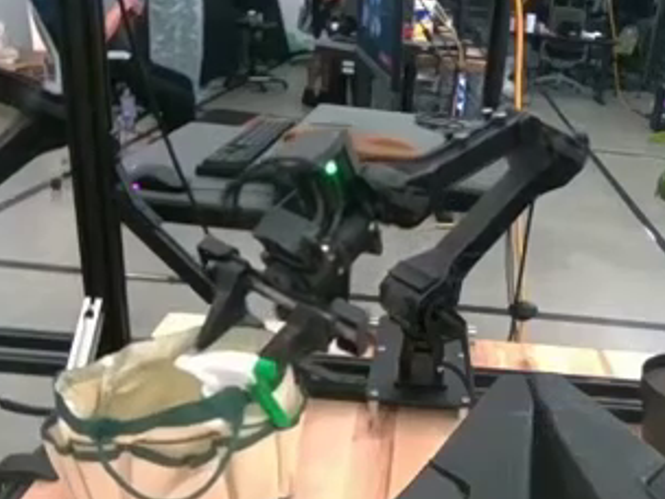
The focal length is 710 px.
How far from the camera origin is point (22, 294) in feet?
9.762

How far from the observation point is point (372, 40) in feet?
4.762

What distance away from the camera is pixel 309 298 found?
65.6 cm

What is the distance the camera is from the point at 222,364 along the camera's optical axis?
24.84 inches

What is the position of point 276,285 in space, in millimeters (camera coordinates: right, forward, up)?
(-47, 671, -33)

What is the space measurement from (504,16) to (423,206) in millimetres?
1020

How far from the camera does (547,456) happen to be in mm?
82

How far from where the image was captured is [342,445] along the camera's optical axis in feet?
2.526

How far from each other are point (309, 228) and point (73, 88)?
0.298 meters

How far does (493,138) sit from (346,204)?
0.663 ft

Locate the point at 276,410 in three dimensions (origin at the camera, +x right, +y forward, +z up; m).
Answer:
(-0.045, 0.620, -0.138)

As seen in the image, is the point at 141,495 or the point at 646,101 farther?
the point at 646,101

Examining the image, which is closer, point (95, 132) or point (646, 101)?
point (95, 132)

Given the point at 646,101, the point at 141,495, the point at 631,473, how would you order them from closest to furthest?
the point at 631,473
the point at 141,495
the point at 646,101

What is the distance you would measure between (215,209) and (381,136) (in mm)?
350

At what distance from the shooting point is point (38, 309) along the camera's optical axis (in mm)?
2860

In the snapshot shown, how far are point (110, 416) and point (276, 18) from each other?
5.646m

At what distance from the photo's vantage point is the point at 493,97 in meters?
1.624

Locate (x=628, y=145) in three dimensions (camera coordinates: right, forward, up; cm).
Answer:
(255.4, 581.5, 90.9)

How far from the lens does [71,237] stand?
11.580 feet

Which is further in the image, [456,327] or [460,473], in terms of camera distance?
[456,327]

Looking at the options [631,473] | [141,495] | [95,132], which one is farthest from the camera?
[95,132]

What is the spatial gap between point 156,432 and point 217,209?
0.728m
